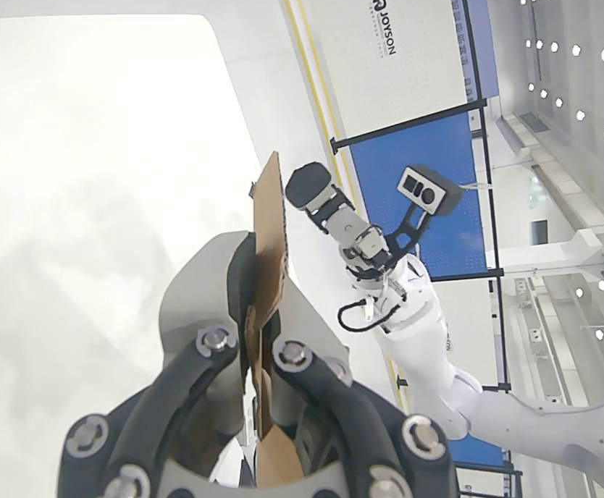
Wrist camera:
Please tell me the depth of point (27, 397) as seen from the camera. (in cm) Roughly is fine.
Roughly 26 cm
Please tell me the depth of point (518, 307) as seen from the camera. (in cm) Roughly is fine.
Roughly 552 cm
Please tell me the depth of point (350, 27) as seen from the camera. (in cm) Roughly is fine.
Roughly 271 cm
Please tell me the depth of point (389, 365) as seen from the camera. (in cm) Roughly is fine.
Roughly 401 cm
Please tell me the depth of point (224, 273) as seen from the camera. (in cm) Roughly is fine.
Roughly 11 cm
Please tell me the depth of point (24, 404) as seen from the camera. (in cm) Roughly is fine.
Roughly 26 cm
